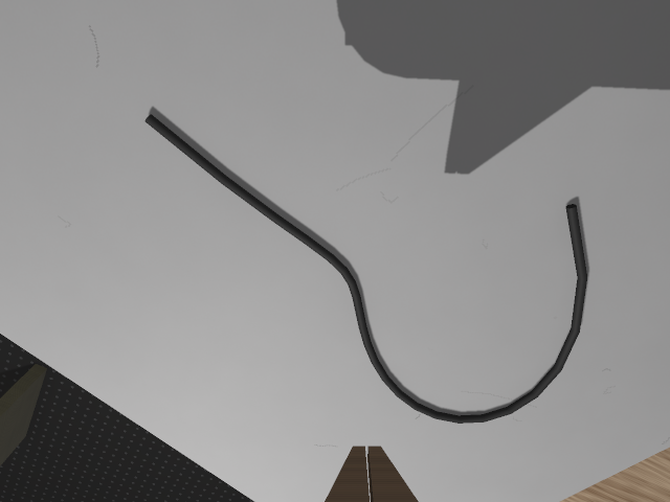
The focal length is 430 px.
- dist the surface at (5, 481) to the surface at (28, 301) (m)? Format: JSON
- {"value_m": 1.67}
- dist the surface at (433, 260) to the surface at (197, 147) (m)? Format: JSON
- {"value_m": 0.11}
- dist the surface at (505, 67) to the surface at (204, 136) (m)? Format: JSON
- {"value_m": 0.12}
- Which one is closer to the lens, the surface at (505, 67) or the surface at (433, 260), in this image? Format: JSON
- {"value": "surface at (505, 67)"}
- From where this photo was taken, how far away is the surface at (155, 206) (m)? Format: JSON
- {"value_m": 0.19}
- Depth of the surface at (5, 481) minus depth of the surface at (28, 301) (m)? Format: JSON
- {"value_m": 1.19}
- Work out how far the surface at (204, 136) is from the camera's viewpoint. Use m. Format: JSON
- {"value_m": 0.17}
